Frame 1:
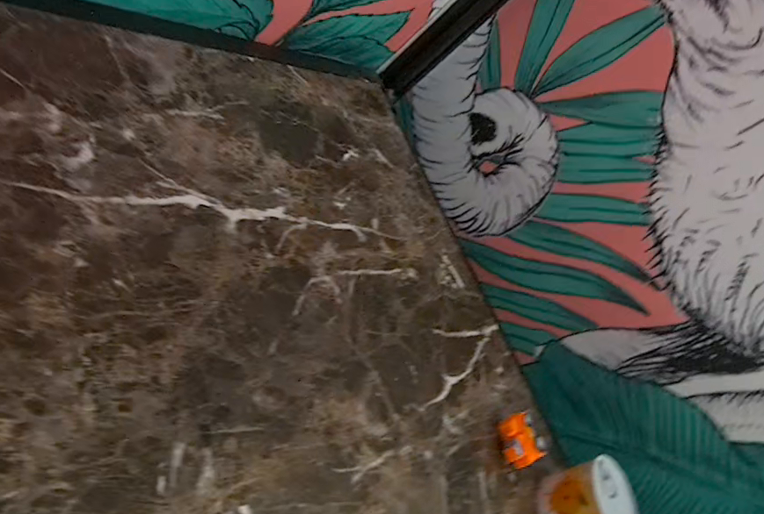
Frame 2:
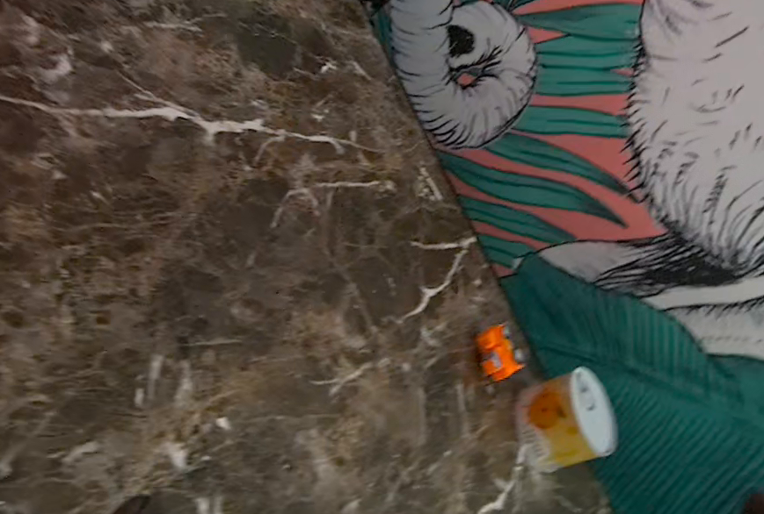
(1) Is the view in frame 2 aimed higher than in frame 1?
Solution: no
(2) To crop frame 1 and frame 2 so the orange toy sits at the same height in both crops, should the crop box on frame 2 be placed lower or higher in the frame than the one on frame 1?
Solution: higher
